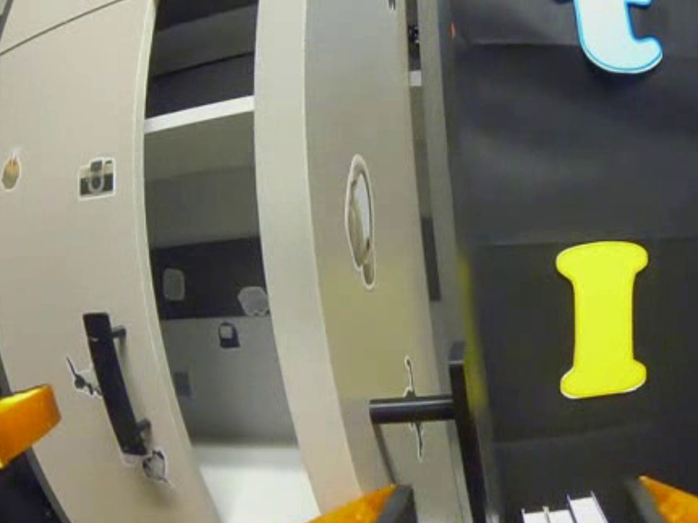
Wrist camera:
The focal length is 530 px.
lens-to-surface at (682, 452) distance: 81.6 centimetres
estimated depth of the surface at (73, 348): 44.9 centimetres
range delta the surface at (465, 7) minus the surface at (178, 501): 39.7 centimetres
